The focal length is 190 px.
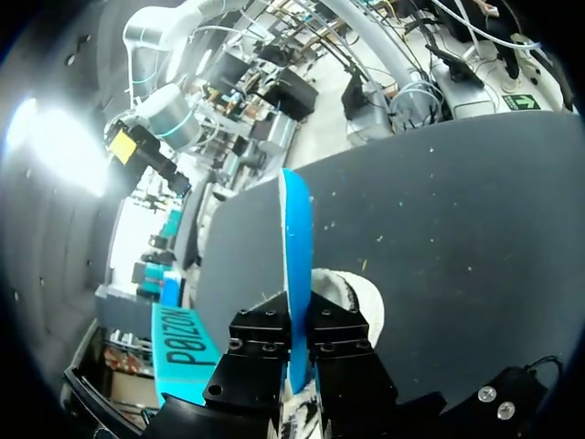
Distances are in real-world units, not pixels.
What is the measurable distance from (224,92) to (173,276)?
7.076ft

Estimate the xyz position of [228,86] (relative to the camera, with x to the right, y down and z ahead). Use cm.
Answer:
(-86.6, -165.9, 171.7)

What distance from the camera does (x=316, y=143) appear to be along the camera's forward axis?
164.5 centimetres

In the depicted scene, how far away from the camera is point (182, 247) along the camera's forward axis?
1.239 metres

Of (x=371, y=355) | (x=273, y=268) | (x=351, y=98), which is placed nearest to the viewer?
(x=371, y=355)

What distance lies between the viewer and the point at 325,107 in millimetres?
1763

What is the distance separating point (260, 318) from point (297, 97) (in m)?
2.244

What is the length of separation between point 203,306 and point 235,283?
244 millimetres

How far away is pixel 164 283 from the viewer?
1102 millimetres

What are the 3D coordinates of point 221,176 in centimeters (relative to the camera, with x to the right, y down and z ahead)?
(-139.7, -87.3, 311.5)

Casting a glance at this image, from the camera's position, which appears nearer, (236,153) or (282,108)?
(282,108)

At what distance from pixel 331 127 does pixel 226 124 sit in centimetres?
116.9

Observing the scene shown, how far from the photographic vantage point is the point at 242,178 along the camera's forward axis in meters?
2.858

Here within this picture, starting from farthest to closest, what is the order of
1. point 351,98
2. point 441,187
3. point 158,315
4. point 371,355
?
point 351,98
point 158,315
point 441,187
point 371,355

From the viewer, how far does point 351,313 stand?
0.090 m

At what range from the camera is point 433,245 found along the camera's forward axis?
127mm

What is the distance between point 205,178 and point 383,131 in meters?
1.184

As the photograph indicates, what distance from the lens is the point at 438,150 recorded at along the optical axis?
0.138 m

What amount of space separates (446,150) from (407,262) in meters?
0.111

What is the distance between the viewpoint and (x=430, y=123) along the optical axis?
26.94 inches

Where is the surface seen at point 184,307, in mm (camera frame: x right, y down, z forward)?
(-811, 561, 1074)

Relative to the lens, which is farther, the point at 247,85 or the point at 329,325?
the point at 247,85

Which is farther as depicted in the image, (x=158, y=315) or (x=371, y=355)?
(x=158, y=315)
